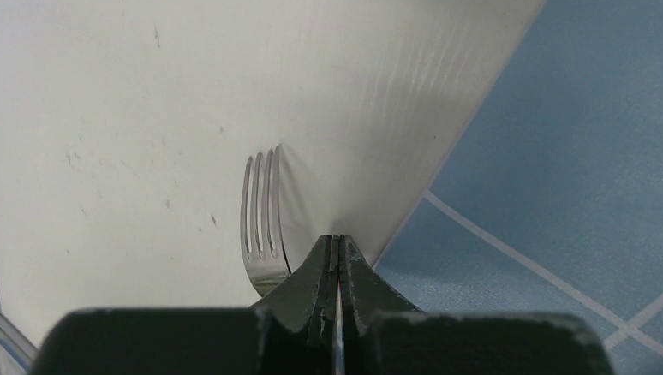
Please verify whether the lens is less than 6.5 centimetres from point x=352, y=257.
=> no
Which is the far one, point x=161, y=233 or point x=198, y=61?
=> point x=161, y=233
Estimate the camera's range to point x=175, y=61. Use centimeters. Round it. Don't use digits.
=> eighteen centimetres
